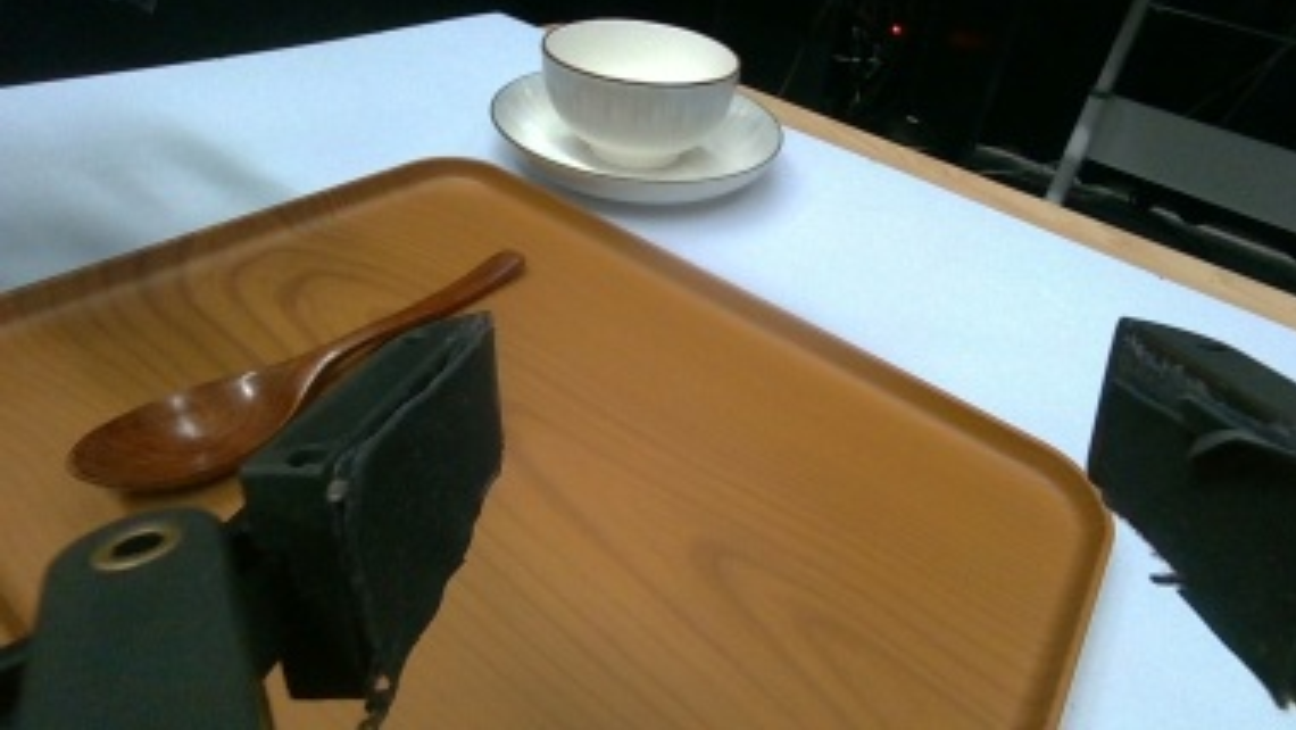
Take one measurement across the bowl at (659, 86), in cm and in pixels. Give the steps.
True span ≈ 10.1 cm
Edges: (550, 95), (731, 95)
Span in pixels = 731 − 550 = 181 px
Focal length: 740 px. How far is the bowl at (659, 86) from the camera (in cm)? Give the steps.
Distance from the camera = focal length × true span ÷ span in pixels = 740 × 10.1 ÷ 181 = 41.3 cm
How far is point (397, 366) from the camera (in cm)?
7.8
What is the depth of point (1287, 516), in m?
0.062
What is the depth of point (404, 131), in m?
0.464
